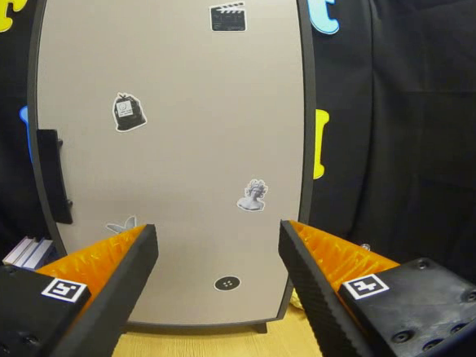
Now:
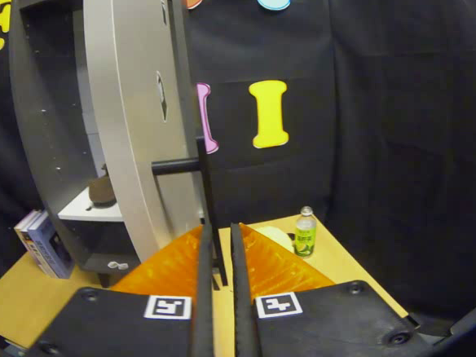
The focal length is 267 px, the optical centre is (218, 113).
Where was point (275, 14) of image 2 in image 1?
[324, 38]
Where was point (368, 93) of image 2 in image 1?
[405, 128]
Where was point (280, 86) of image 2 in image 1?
[324, 116]
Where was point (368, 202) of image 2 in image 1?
[390, 238]
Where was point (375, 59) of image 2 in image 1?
[416, 95]
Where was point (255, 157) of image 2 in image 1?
hidden
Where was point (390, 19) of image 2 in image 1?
[436, 55]
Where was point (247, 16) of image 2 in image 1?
hidden
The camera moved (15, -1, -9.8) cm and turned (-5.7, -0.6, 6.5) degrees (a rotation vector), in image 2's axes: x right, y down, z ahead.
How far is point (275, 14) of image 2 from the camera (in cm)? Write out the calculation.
Same point in image 1: (324, 38)
Lens distortion: too large to triangulate
Estimated depth ≈ 105.8 cm
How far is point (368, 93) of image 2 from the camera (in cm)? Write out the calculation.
Same point in image 1: (405, 128)
Lens distortion: too large to triangulate
Estimated depth ≈ 99.4 cm
